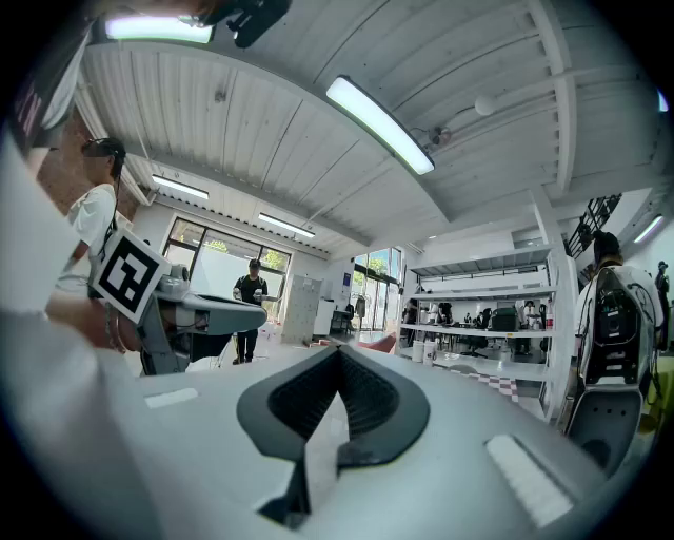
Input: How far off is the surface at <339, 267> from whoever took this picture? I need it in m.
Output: 4.980
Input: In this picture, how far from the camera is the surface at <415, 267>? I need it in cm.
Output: 196.6
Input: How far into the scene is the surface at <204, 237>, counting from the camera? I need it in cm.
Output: 315.0
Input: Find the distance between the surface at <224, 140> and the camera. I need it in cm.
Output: 129.5
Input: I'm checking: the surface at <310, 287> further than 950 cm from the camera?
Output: no
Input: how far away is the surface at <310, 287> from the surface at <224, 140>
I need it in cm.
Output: 330.7
